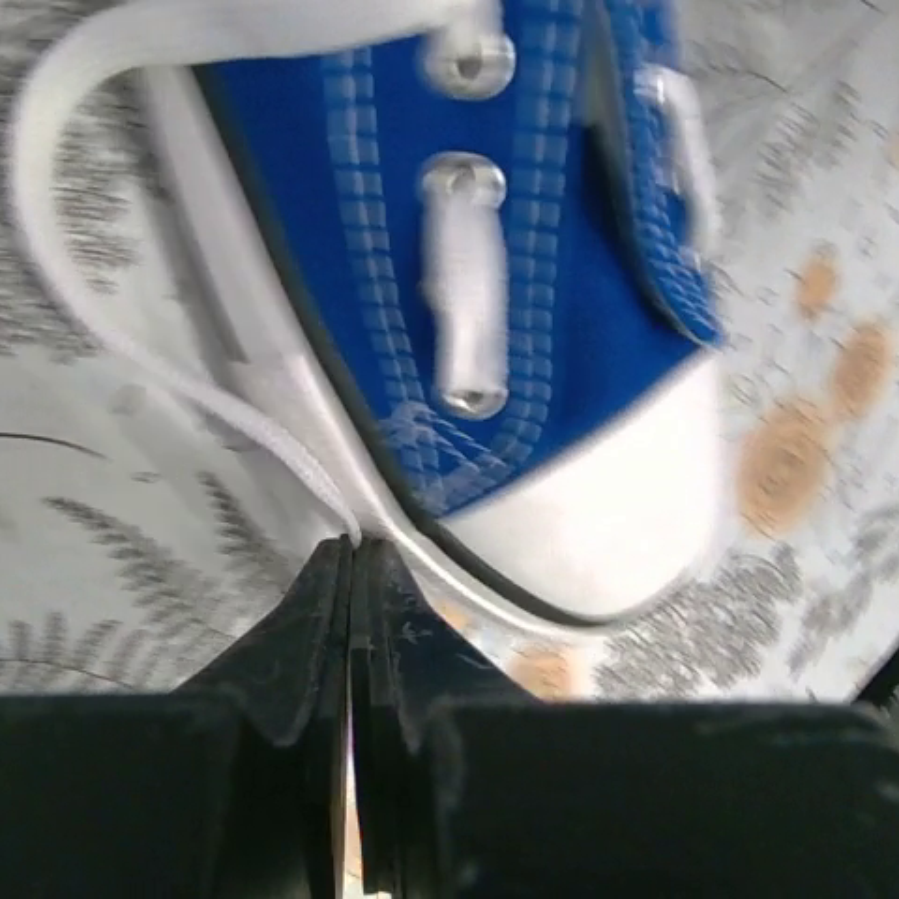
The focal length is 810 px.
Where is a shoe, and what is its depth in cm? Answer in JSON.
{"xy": [433, 154], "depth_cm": 11.1}
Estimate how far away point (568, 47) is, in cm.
10.4
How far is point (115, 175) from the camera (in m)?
0.135
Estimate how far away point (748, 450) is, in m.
0.230
